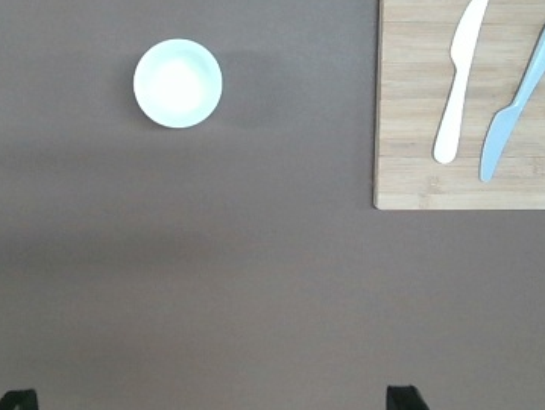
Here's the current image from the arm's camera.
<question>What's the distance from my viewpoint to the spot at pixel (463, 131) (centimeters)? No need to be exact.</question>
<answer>59 cm.</answer>
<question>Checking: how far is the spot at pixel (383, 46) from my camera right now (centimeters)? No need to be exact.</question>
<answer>57 cm.</answer>
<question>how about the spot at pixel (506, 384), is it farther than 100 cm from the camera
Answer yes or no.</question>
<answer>No.</answer>
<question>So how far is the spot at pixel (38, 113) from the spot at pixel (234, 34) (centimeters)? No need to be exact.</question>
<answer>21 cm.</answer>
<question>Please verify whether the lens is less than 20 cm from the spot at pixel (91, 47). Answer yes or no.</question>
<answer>No.</answer>
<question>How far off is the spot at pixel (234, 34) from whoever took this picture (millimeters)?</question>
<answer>571 mm.</answer>
